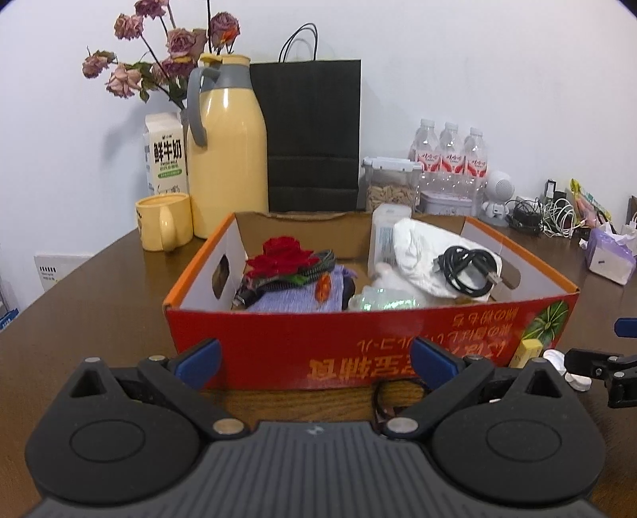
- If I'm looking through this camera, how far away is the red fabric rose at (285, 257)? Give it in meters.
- Roughly 0.249 meters from the viewpoint.
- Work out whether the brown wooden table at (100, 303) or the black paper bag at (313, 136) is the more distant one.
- The black paper bag, I'd say.
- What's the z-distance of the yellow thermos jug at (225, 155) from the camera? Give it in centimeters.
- The camera is 42.1 centimeters from the yellow thermos jug at (225, 155).
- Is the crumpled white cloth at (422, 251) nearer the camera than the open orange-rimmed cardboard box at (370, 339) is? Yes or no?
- no
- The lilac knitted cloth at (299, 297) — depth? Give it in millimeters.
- 249 millimeters.
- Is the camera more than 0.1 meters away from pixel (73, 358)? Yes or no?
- yes
